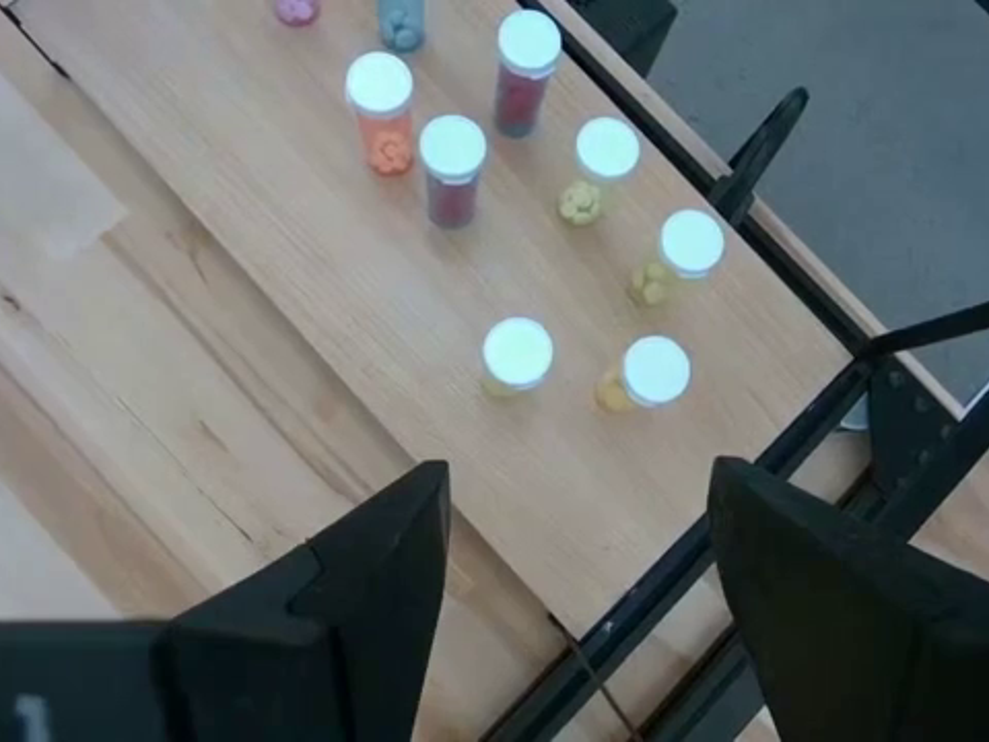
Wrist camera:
If the photo were read like a map with north at the top, which of the white cap at pixel <656, 367> or the pink medicine bottle at pixel <526, 31> would be further south? Answer: the white cap
If detections are sorted by top-left-origin y in ascending order, which comes first, the pink medicine bottle at pixel <526, 31> or the white cap at pixel <656, 367>? Answer: the pink medicine bottle
